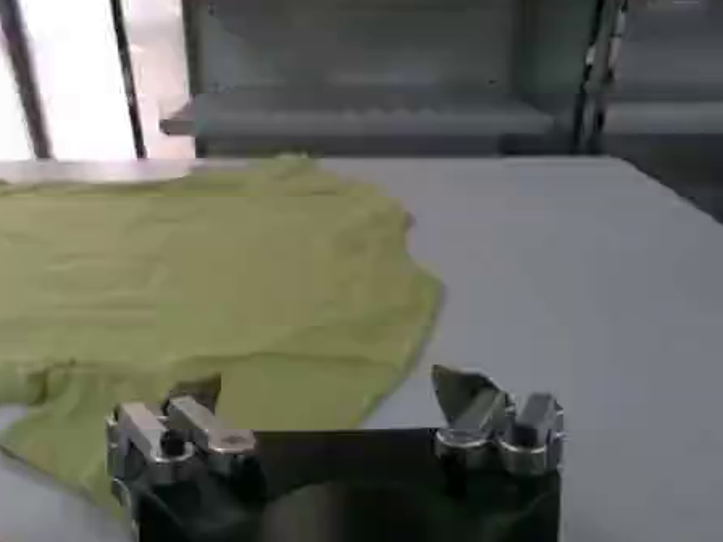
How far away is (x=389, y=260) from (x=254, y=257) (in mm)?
115

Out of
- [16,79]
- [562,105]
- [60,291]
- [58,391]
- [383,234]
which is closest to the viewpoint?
[58,391]

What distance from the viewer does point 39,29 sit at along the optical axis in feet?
5.544

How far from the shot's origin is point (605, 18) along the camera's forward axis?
103.4 centimetres

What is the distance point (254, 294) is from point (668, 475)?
27.4 cm

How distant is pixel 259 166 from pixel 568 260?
39.0cm

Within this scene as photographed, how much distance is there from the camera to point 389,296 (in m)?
0.399

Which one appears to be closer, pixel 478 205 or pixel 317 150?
pixel 478 205

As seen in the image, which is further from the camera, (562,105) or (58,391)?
(562,105)

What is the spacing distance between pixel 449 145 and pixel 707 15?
72.2 cm

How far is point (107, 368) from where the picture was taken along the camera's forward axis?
31.3 cm

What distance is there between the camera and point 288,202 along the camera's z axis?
572 millimetres

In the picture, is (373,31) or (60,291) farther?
(373,31)

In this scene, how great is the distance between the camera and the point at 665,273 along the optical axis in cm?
44.6

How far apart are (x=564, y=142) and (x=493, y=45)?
45.5 cm

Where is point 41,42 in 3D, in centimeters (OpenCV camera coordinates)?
(-108.2, -77.1, 170.8)

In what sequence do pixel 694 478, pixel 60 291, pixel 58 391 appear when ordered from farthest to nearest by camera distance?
pixel 60 291
pixel 58 391
pixel 694 478

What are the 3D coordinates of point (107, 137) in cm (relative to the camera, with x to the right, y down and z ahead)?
(-91.3, -47.7, 184.3)

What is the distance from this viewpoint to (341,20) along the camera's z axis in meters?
1.461

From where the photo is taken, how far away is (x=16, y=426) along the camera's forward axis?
0.889 ft

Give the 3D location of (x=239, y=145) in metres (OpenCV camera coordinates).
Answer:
(-0.372, -0.379, 1.597)

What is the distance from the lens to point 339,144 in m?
1.571

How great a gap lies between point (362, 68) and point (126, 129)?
2.915ft
